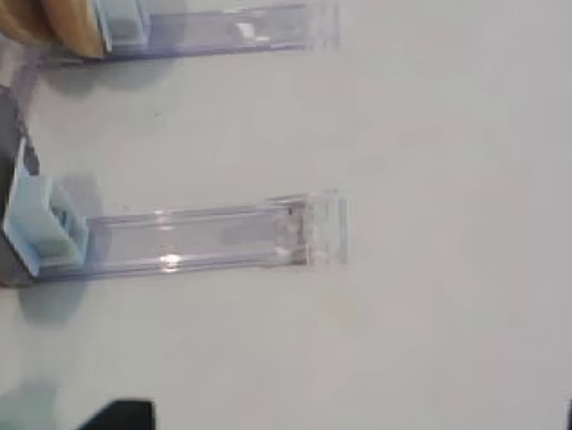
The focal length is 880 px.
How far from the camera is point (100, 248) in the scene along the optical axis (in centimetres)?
41.7

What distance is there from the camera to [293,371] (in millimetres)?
360

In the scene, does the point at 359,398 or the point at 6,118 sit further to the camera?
the point at 6,118

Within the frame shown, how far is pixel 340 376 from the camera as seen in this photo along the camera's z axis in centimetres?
35.6

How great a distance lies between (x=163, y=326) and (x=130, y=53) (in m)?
0.187

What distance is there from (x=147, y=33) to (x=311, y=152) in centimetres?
12.9

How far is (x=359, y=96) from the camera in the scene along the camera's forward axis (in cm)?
46.3

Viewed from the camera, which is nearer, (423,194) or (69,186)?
(423,194)

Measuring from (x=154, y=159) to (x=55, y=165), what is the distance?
0.164ft

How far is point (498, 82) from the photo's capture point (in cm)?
45.7

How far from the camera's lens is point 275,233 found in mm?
409

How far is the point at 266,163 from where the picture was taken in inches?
17.30

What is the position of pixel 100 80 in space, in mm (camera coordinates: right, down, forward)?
(-100, -72, 495)

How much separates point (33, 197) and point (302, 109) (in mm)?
146

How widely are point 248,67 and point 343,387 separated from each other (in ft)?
0.678

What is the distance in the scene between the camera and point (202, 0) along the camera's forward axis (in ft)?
1.744

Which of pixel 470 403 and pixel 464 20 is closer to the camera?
pixel 470 403

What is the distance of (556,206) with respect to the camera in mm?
398

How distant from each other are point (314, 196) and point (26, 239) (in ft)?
0.427

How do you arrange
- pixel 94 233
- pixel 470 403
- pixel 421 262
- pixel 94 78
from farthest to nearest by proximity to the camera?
pixel 94 78 → pixel 94 233 → pixel 421 262 → pixel 470 403

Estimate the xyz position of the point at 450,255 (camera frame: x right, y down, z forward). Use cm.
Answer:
(7.3, 1.8, 38.9)

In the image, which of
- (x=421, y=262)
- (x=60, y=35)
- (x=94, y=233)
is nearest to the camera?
(x=421, y=262)

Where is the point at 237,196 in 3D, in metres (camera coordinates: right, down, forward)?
(-0.023, -0.009, 0.428)
